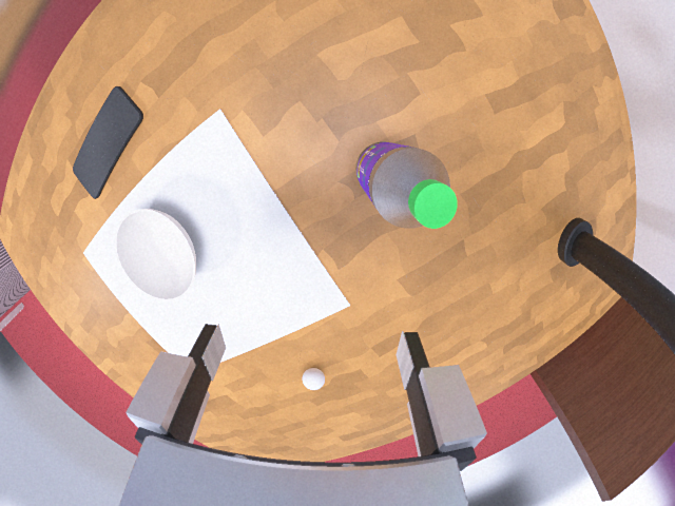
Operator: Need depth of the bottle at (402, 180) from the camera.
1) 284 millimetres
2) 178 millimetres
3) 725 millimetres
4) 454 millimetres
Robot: 2
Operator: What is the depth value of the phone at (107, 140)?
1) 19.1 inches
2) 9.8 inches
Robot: 2
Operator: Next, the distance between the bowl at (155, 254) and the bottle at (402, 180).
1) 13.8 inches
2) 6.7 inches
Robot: 1
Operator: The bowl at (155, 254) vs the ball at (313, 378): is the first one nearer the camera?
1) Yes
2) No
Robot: 1
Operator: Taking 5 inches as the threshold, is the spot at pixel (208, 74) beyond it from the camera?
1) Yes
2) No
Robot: 1
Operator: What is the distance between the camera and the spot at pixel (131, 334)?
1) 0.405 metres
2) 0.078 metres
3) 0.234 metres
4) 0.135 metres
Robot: 1
